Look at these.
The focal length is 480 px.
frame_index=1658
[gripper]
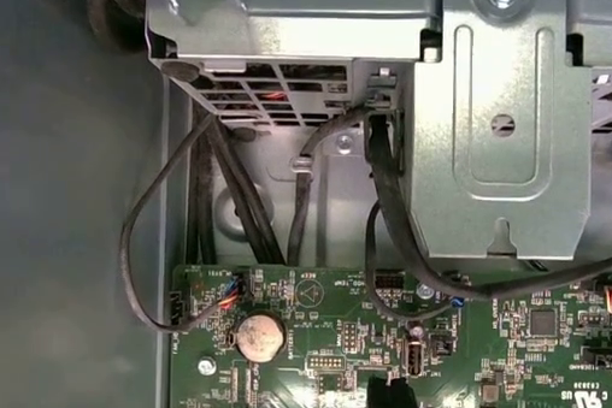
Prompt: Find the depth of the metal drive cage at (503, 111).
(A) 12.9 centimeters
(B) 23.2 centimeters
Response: (A) 12.9 centimeters

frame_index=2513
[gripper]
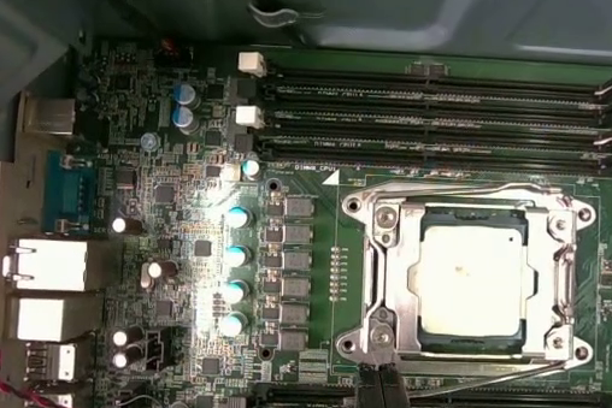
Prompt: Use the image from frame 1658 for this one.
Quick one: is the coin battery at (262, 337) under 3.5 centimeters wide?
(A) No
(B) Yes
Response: (B) Yes

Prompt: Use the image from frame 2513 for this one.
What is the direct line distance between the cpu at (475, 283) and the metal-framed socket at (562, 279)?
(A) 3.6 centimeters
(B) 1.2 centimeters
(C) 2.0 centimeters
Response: (A) 3.6 centimeters

